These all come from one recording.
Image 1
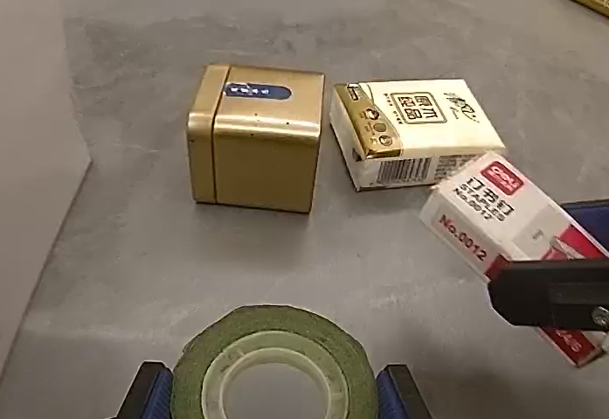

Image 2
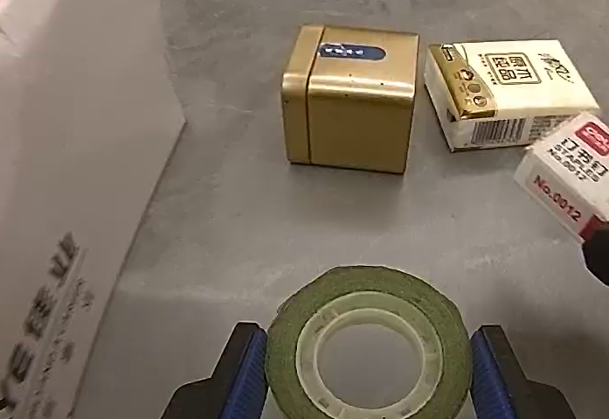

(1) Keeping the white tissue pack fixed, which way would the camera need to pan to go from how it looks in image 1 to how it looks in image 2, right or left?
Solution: Left.
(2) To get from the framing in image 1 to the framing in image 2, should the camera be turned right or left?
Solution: Left.
